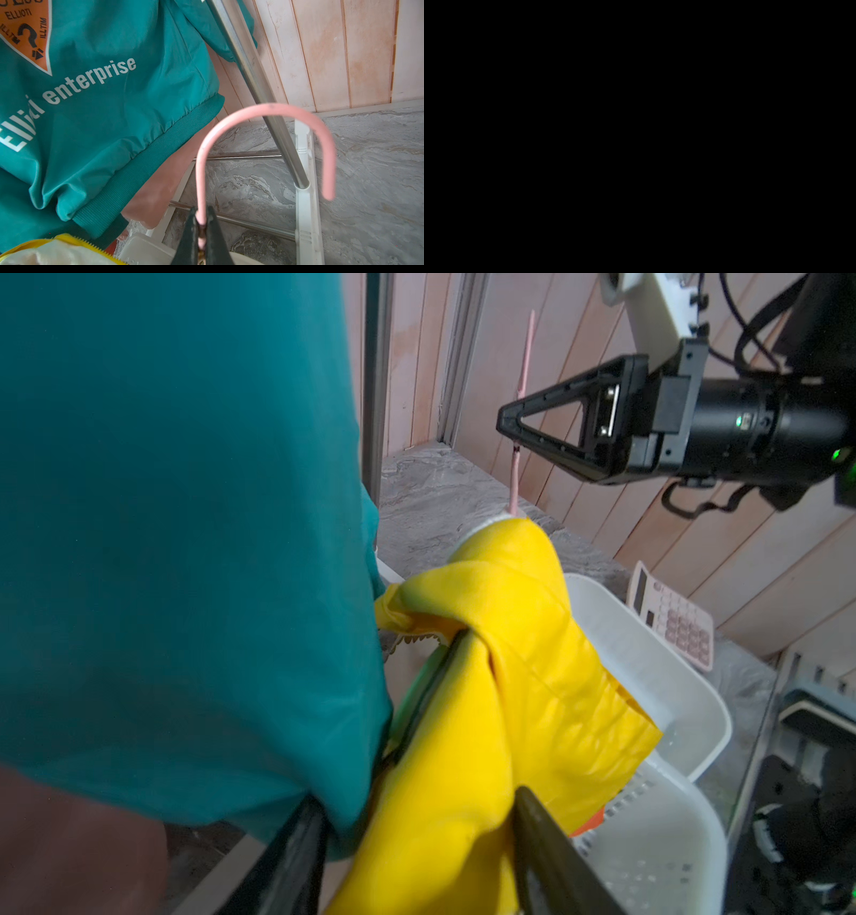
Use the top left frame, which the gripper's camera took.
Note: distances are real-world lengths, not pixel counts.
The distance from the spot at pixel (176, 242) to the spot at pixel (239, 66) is 44.9 cm.
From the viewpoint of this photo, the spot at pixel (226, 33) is 13.6 cm away.
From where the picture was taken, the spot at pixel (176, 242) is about 41.0 cm away.
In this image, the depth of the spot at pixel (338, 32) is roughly 29.9 cm.
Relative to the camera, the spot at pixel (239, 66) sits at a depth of 15.3 cm.
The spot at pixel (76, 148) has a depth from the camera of 20.0 cm.
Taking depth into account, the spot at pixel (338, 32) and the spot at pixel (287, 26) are 9.8 cm apart.
